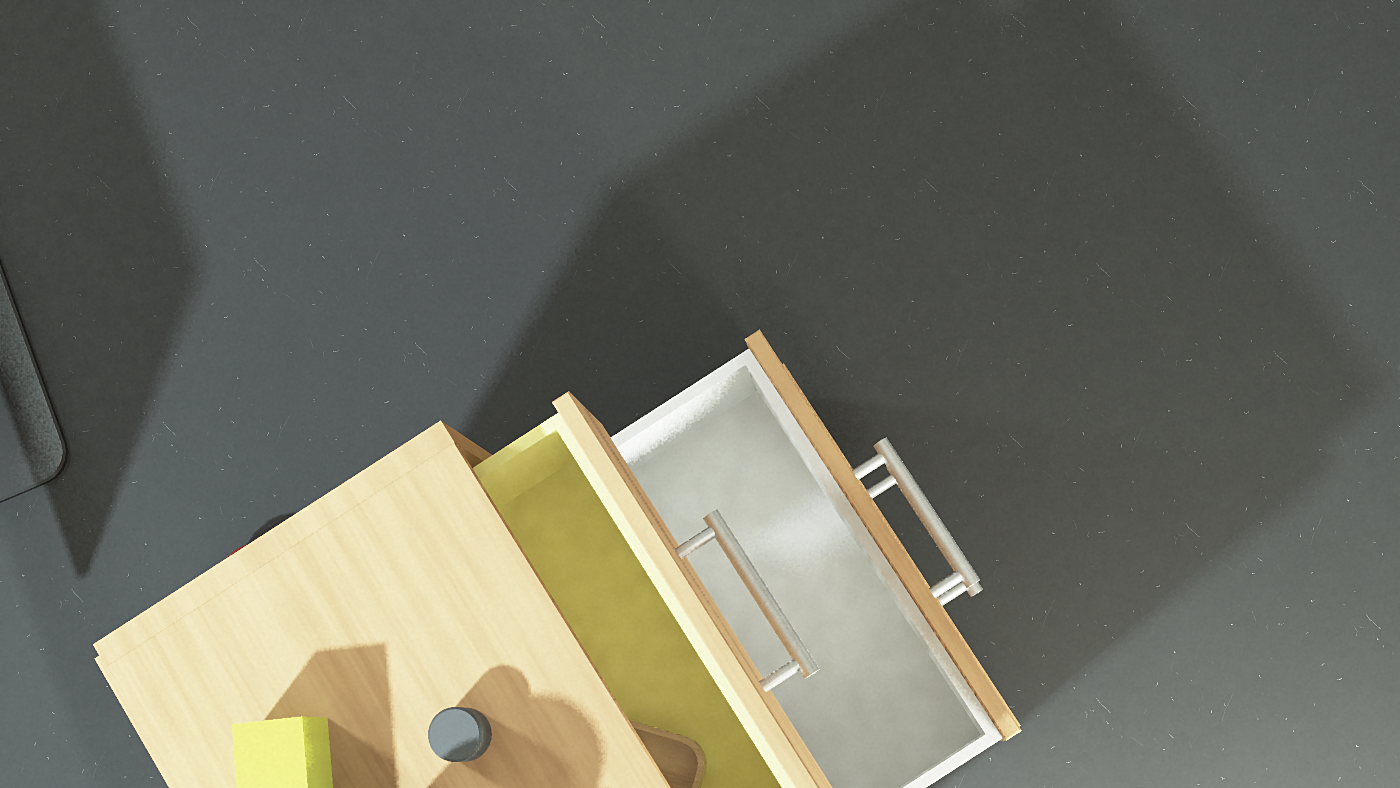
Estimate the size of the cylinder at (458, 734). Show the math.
True span ≈ 3.5 cm
Edge pixels: (428, 734), (491, 734)
Span in the image = 491 - 428 = 63 px
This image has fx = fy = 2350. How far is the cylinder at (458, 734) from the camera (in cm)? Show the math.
Distance from the camera = focal length × true span / span in the image = 2350 × 3.5 / 63 = 130.6 cm
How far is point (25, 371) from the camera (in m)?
1.954
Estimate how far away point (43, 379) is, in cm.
195.9
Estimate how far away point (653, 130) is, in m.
1.945
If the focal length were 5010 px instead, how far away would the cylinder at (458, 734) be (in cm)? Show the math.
Distance from the camera = focal length × true span / span in the image = 5010 × 3.5 / 63 = 278.3 cm
